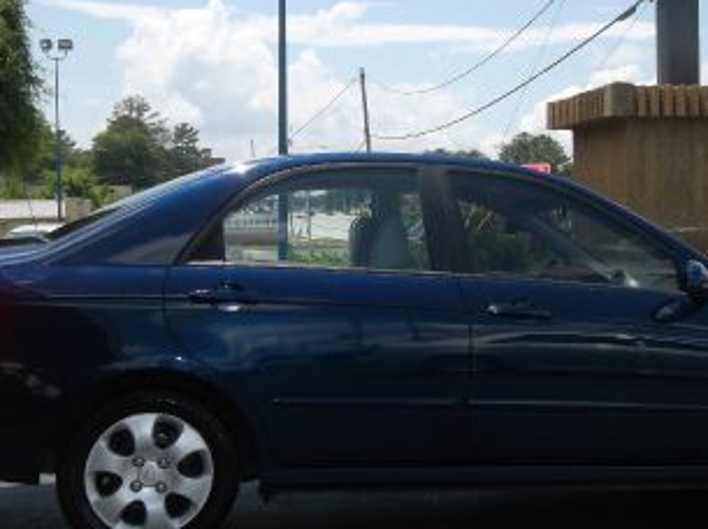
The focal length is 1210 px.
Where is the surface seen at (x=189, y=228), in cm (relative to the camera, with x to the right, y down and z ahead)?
(-64, -14, 485)

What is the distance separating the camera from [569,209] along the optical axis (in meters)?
5.03

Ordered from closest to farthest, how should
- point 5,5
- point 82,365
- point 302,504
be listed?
point 82,365, point 302,504, point 5,5

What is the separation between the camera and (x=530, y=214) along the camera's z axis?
197 inches

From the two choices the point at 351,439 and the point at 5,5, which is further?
the point at 5,5

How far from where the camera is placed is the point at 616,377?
15.7 feet

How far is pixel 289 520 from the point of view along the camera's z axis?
17.8 feet

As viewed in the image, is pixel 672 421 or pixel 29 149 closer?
pixel 672 421

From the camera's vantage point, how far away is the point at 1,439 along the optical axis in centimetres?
474

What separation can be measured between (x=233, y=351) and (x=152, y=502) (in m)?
0.65

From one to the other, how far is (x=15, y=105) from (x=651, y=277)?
7.65 m

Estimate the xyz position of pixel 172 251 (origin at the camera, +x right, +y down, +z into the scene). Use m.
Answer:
(-0.70, -0.05, 4.82)

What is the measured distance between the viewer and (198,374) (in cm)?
467

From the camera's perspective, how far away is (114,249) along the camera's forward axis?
15.8ft

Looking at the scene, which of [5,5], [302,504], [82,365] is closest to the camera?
[82,365]

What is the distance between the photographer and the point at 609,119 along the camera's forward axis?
10030 mm

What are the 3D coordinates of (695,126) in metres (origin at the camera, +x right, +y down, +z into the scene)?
(2.83, -1.15, 9.82)

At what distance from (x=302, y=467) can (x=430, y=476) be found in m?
0.50

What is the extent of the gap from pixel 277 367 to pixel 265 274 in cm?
37

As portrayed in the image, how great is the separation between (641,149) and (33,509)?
5.95m

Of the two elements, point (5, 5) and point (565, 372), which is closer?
point (565, 372)

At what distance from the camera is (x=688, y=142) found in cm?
982

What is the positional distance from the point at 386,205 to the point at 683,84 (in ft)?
19.6
